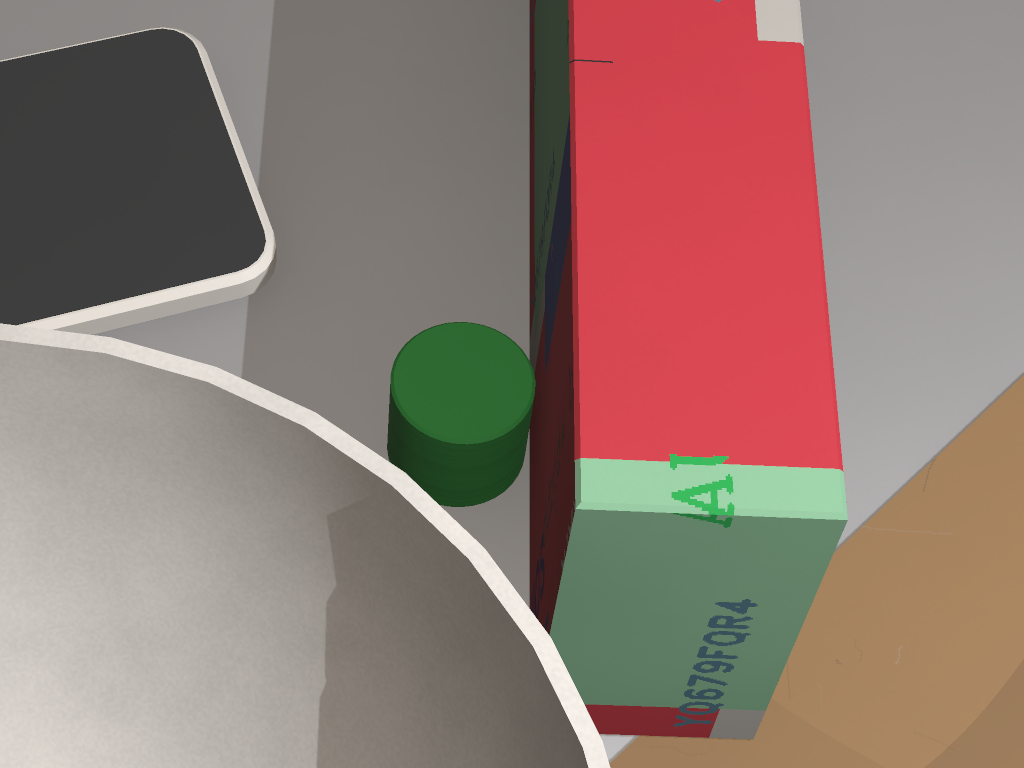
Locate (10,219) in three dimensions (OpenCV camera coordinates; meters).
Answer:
(-0.101, -0.033, 0.426)

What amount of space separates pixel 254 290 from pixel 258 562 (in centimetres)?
9.7

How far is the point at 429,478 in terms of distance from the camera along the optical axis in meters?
0.400

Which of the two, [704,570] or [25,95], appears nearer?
[704,570]

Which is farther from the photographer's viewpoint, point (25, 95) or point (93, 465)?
point (25, 95)

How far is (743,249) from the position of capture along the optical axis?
0.340m

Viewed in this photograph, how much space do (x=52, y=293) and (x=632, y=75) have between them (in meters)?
0.130

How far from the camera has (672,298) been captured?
33.4 cm

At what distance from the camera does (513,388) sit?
0.394m

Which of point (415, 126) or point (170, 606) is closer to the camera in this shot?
point (170, 606)

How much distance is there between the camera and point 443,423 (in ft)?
1.275

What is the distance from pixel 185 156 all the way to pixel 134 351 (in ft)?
0.396

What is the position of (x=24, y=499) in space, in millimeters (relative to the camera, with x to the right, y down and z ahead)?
(-80, 19, 348)

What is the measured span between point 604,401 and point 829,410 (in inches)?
1.36

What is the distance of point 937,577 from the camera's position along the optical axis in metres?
0.406

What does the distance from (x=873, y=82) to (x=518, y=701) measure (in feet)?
0.700

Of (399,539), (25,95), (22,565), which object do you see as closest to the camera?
(399,539)

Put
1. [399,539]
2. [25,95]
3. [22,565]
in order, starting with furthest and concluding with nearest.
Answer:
[25,95], [22,565], [399,539]

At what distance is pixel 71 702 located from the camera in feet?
1.184

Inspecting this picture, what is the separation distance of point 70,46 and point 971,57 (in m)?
0.200

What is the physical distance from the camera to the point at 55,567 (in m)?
0.354

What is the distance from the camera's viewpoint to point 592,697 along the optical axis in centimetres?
36.9

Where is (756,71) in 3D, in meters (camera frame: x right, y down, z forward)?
(0.042, -0.053, 0.360)
